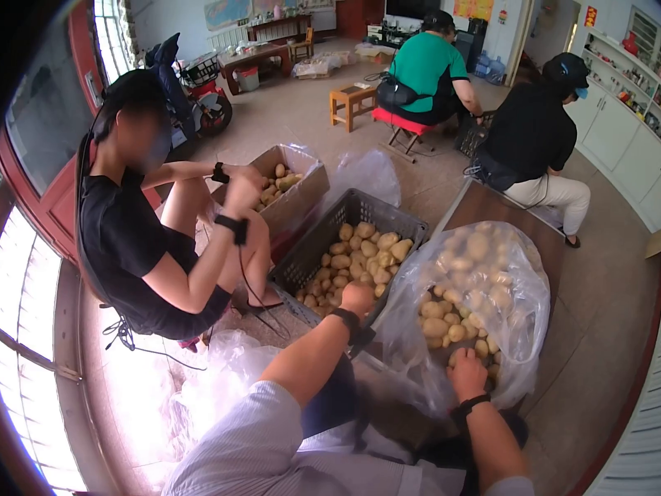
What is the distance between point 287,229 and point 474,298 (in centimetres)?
69.5

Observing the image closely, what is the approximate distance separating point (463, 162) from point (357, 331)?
1568 mm

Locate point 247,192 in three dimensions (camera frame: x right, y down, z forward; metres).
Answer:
(-0.193, -0.126, 0.552)

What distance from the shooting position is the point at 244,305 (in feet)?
3.319

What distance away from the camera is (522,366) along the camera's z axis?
482 millimetres

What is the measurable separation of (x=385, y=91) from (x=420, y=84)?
0.199 m

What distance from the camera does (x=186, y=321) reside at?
2.140 feet

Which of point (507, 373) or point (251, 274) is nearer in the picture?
point (507, 373)

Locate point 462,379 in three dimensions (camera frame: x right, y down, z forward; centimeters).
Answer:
(29.5, 30.3, 46.7)

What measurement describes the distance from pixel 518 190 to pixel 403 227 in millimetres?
618

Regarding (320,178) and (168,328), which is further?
(320,178)

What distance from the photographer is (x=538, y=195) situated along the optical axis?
893mm

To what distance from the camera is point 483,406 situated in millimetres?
366

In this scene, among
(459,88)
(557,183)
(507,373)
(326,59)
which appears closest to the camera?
(507,373)

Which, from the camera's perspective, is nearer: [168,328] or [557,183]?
[168,328]

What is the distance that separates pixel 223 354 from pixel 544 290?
1024 mm

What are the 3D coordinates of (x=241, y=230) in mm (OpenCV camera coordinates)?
(-216, -42, 587)

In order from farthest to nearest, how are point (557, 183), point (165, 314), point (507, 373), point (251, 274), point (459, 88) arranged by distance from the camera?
point (459, 88) > point (557, 183) > point (251, 274) > point (165, 314) > point (507, 373)

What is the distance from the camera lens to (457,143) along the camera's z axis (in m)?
1.580

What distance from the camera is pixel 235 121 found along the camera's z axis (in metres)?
2.226

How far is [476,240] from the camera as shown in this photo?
0.728 metres

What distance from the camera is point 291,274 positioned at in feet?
2.920

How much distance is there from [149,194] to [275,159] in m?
0.846
